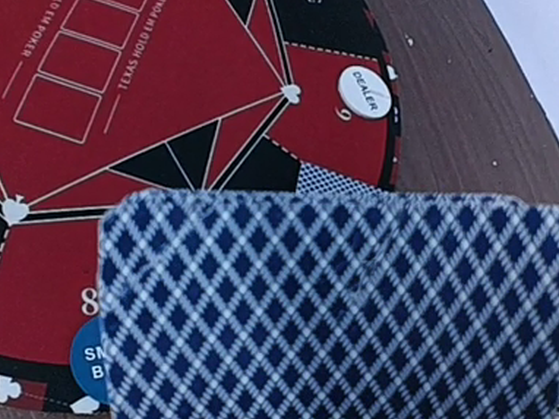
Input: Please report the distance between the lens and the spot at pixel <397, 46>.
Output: 16.8 inches
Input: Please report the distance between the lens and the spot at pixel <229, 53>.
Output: 13.4 inches
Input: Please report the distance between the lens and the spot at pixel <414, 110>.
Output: 15.9 inches
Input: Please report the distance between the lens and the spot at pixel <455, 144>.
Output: 16.2 inches
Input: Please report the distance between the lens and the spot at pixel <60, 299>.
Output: 9.4 inches
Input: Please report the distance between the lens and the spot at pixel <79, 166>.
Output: 10.6 inches
